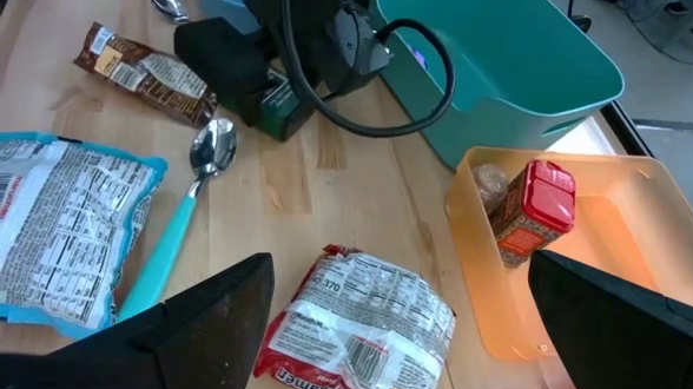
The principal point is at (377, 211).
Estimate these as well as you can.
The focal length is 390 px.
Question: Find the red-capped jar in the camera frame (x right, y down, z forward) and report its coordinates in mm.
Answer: (126, 3, 313)

